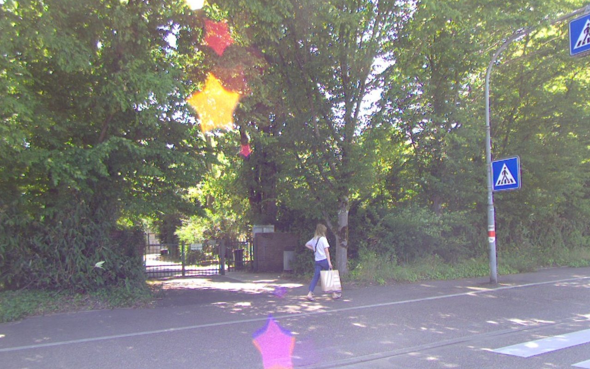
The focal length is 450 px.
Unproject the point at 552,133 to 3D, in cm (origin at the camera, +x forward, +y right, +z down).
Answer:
(2196, 1174, -220)

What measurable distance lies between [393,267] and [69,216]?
8.63 metres

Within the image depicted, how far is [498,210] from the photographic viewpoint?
51.6 ft

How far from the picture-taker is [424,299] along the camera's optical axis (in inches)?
377

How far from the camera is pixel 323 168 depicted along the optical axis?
1384 centimetres

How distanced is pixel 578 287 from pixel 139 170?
1051 centimetres

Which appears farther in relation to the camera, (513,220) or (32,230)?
(513,220)

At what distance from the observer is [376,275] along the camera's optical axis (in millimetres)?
12299

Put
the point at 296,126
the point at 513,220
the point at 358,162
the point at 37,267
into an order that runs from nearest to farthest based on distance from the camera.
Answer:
1. the point at 37,267
2. the point at 358,162
3. the point at 296,126
4. the point at 513,220

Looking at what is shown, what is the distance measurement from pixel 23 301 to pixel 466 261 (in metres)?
12.2

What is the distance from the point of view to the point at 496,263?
14871mm

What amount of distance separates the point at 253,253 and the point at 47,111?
9465mm

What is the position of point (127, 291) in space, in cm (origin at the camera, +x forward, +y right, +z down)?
(952, -365, 222)

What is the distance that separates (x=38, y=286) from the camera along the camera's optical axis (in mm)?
9270

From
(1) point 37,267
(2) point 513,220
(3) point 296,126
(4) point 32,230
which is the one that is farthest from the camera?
(2) point 513,220

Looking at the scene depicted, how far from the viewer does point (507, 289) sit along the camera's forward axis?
1115 cm

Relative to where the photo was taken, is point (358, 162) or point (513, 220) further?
point (513, 220)

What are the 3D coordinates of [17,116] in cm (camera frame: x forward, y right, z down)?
(827, -521, -123)

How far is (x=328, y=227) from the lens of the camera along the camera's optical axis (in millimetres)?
12931

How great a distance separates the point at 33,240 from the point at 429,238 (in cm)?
1087

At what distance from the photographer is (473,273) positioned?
13669mm

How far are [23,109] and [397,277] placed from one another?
9447 millimetres
